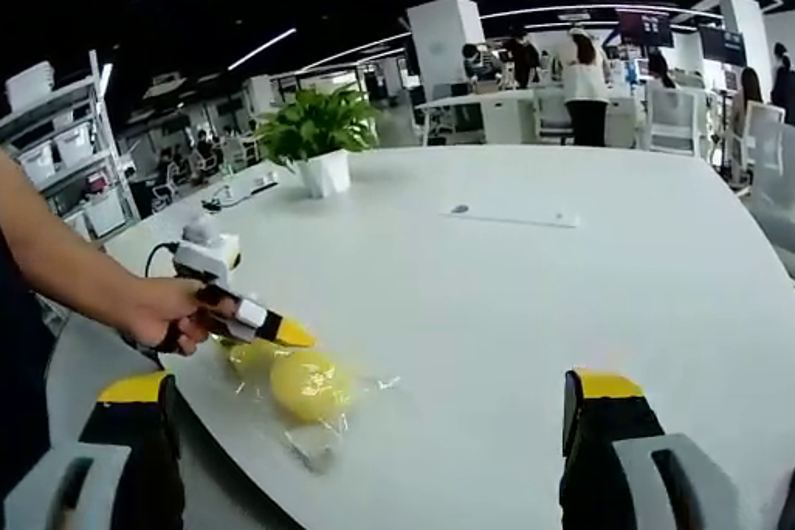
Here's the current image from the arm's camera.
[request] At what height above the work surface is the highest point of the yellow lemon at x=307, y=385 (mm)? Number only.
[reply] 41
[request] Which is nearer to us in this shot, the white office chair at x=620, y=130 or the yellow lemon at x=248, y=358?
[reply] yellow lemon
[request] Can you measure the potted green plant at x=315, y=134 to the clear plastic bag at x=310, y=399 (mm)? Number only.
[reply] 706
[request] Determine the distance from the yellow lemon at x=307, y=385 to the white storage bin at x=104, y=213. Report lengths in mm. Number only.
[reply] 2335
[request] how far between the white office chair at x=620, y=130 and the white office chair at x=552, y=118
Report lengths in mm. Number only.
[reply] 729
